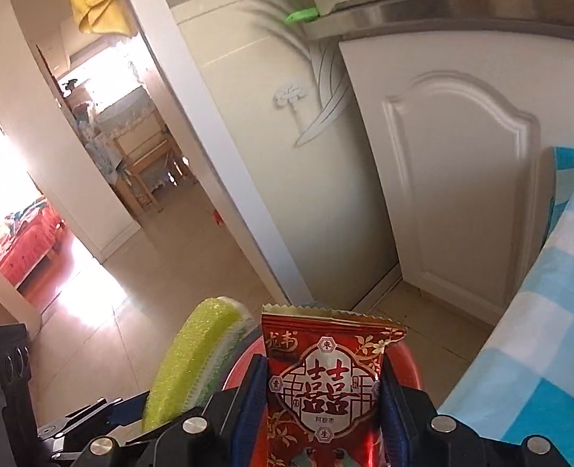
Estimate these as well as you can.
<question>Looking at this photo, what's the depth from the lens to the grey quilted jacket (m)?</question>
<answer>Not visible.</answer>
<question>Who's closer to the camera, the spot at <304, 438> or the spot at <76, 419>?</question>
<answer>The spot at <304, 438>.</answer>
